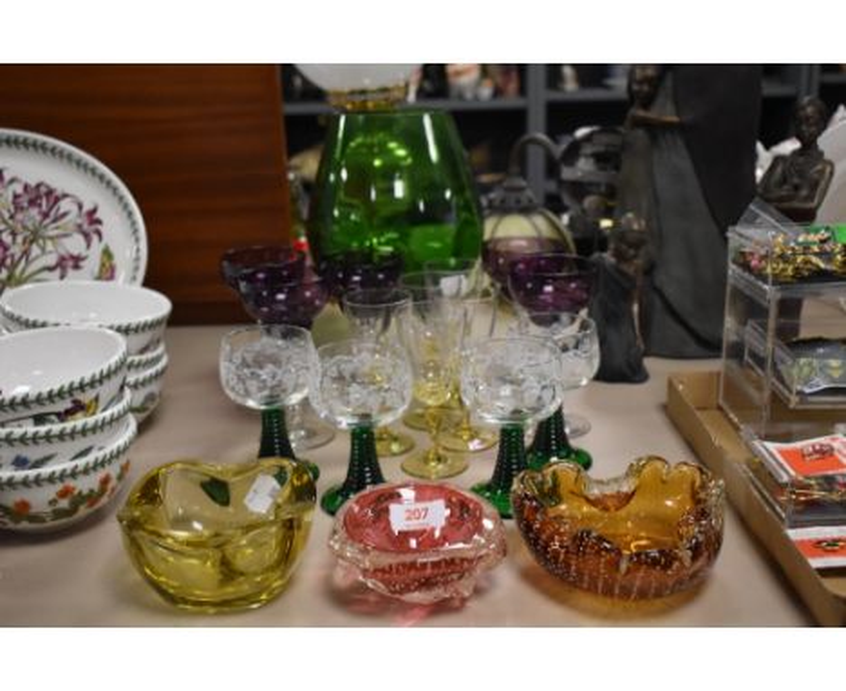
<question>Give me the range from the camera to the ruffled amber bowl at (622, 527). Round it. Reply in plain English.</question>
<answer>The ruffled amber bowl at (622, 527) lies at roughly 109cm from the camera.</answer>
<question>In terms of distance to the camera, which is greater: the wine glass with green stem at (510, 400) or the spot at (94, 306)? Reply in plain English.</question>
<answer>Seen from the camera, of the wine glass with green stem at (510, 400) and the spot at (94, 306) the further one is the spot at (94, 306).</answer>
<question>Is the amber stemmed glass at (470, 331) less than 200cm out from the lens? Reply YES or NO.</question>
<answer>YES</answer>
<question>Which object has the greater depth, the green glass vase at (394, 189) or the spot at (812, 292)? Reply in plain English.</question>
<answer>Ranking the green glass vase at (394, 189) and the spot at (812, 292) by depth, the farther comes out as the green glass vase at (394, 189).</answer>
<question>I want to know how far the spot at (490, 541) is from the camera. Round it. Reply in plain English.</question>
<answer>The camera is separated from the spot at (490, 541) by 103cm.</answer>
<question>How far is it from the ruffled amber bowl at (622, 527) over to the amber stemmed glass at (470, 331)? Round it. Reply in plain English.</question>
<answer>As the crow flies, the ruffled amber bowl at (622, 527) to the amber stemmed glass at (470, 331) is 26cm.</answer>
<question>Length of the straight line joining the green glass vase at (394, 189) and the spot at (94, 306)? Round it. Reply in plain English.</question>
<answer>Straight-line distance, the green glass vase at (394, 189) to the spot at (94, 306): 33cm.</answer>
